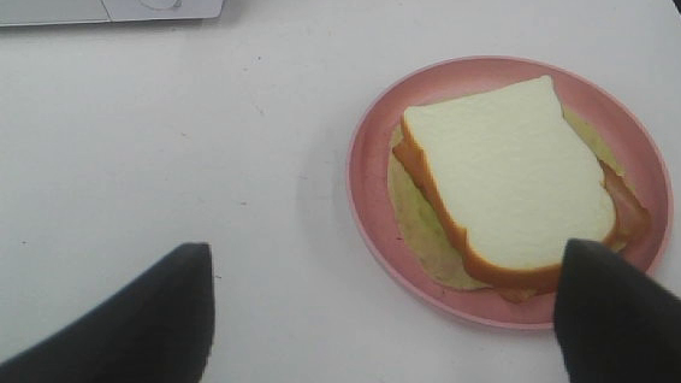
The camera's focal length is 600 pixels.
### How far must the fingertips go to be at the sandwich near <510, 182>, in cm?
25.3 cm

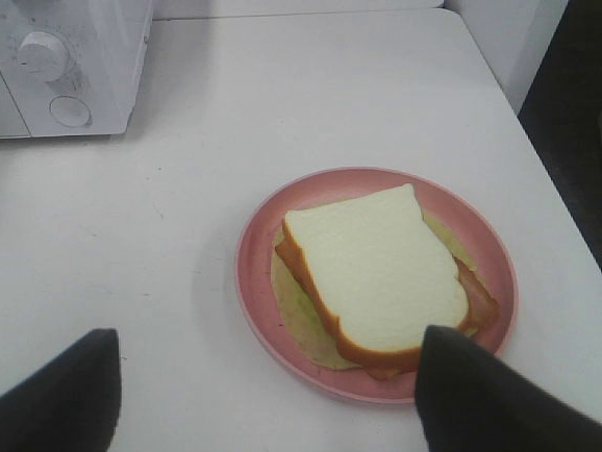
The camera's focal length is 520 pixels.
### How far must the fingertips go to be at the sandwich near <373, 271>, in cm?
25.5 cm

